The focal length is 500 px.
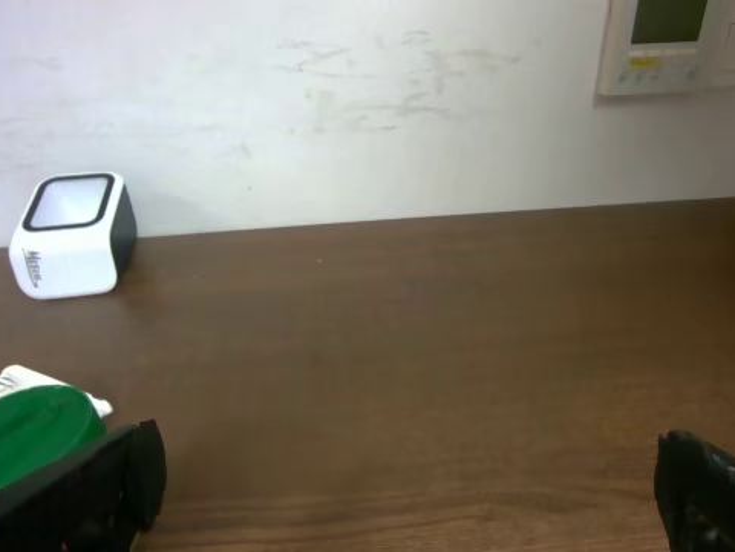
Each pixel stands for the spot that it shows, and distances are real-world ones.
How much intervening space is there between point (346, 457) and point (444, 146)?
1.367 feet

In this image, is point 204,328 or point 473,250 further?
point 473,250

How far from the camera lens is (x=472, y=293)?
18.78 inches

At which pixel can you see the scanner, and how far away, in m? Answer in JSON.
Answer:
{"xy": [69, 235], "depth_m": 0.491}

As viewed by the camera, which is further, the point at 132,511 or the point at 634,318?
the point at 634,318

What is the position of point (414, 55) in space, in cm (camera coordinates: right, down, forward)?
(5.3, -24.7, 55.4)

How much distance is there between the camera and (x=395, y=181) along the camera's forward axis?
2.048 feet

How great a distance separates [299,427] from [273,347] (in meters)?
0.097

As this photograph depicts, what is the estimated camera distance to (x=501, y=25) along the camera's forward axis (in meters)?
0.544

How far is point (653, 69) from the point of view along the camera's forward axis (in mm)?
575

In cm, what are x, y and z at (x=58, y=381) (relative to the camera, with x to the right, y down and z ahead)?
(-23.9, 8.1, 39.7)

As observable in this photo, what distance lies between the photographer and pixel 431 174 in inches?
24.49

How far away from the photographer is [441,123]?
1.946 feet

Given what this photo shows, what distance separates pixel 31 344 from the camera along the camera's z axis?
0.444m

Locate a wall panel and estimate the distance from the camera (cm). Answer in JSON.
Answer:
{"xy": [672, 43], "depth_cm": 56.1}

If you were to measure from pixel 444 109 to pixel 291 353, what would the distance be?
350mm

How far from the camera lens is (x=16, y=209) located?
24.05 inches

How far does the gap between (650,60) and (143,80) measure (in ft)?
1.911

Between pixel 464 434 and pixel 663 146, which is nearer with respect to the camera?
pixel 464 434
